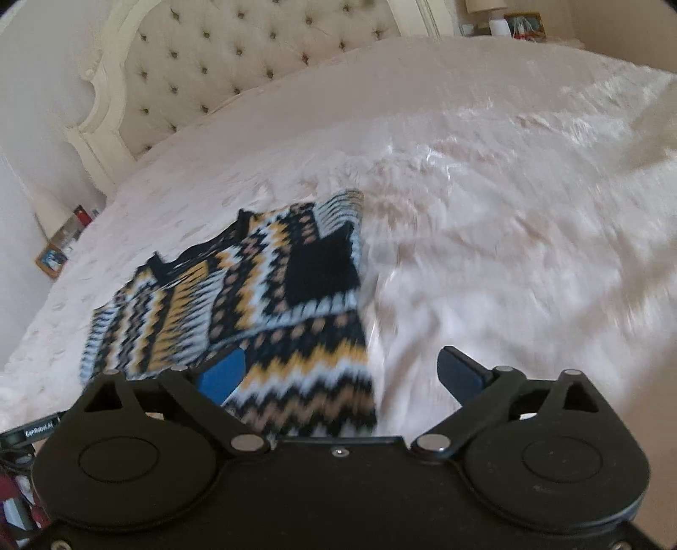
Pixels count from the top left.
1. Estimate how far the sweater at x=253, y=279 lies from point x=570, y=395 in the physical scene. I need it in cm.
25.9
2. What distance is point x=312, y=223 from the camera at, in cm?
32.4
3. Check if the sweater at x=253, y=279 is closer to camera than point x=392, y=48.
yes
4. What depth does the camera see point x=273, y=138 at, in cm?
62.8
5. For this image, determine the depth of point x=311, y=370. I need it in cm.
19.6
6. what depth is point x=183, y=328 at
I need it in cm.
28.2
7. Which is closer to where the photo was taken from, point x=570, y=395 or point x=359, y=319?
point x=570, y=395
